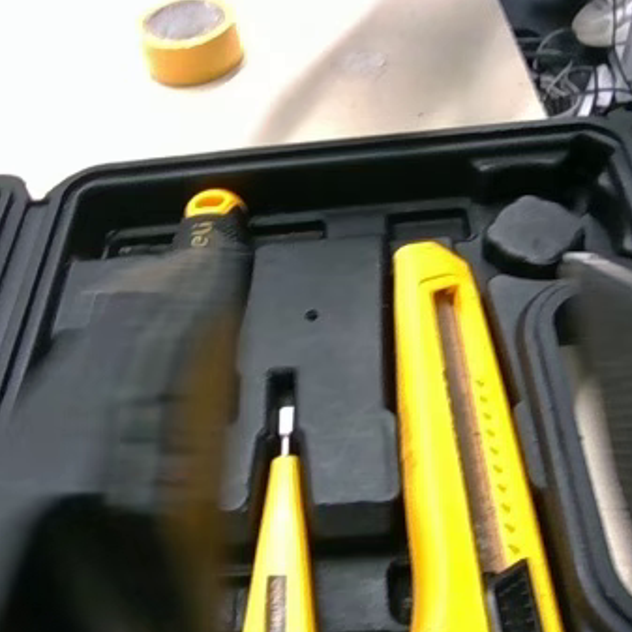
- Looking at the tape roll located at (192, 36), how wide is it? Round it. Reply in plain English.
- The real width of the tape roll located at (192, 36) is roughly 0.04 metres.
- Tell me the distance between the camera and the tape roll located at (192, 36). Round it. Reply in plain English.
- Seen from the camera, the tape roll located at (192, 36) lies at a depth of 0.34 metres.
